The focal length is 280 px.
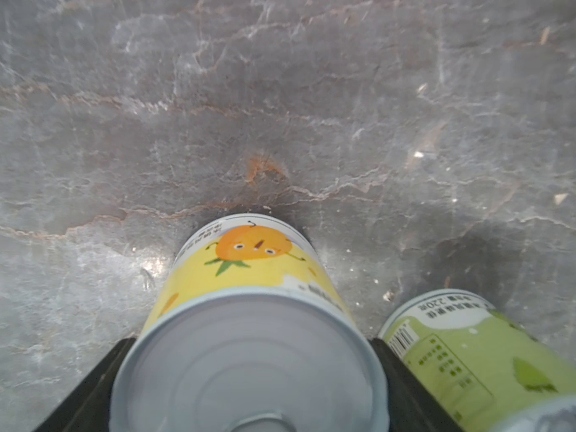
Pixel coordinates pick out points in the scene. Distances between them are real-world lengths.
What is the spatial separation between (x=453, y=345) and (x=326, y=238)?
0.211 feet

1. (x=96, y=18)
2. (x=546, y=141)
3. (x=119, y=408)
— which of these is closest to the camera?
(x=119, y=408)

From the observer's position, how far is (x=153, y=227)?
0.129 metres

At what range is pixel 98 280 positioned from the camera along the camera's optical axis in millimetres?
131

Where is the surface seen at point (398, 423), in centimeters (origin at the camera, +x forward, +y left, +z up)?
(7.8, -2.7, -4.8)

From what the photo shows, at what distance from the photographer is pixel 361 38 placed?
0.402 ft

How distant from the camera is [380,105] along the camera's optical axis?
5.19 inches

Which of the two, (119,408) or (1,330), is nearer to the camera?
(119,408)

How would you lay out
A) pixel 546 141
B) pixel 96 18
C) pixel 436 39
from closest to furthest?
pixel 96 18
pixel 436 39
pixel 546 141

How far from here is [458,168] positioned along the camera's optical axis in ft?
0.479

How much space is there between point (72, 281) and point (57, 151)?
6.0cm

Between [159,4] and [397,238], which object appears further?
[397,238]

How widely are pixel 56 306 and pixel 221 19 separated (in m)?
0.151

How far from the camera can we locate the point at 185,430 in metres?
0.067

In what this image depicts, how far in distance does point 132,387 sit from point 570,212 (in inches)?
8.06

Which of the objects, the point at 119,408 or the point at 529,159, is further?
the point at 529,159

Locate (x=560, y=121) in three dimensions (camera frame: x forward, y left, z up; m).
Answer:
(0.148, -0.125, 0.042)

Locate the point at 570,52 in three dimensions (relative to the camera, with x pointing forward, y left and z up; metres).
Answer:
(0.140, -0.124, 0.069)

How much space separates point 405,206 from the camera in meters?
0.147

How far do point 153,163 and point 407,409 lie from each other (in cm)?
12.0

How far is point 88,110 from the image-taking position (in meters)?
0.110

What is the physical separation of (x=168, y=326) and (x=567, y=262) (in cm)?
20.1

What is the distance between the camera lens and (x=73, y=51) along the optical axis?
4.07 inches
